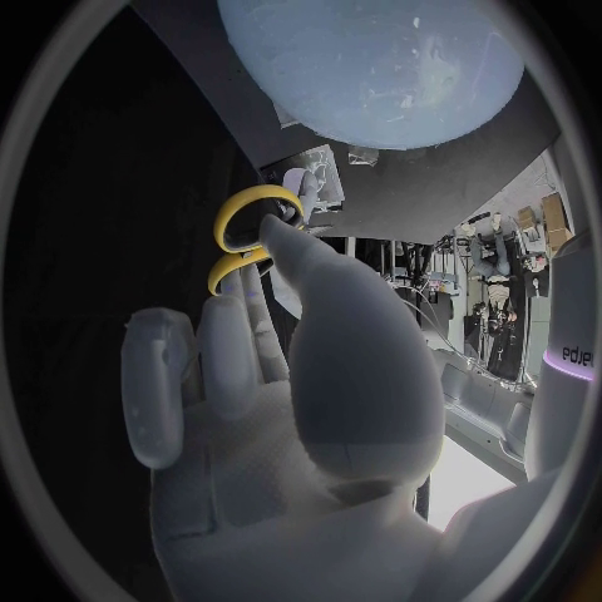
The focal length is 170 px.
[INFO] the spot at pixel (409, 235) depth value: 51 cm
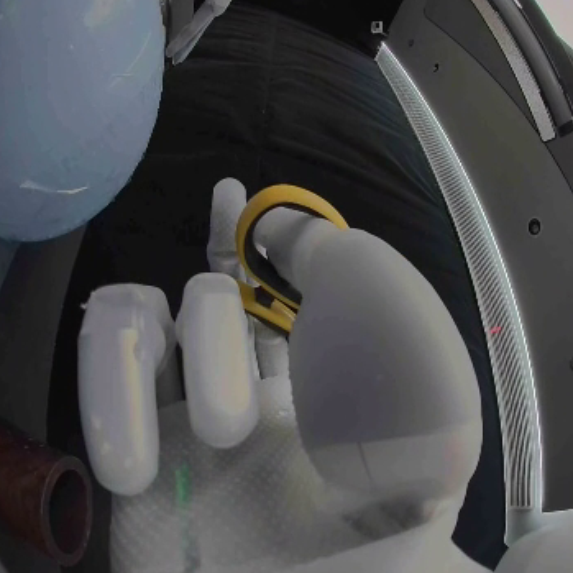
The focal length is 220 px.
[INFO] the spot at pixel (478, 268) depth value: 107 cm
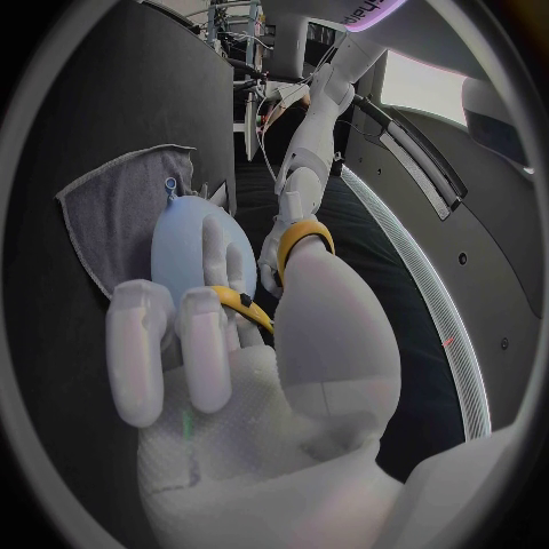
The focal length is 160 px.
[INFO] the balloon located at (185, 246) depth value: 16 cm
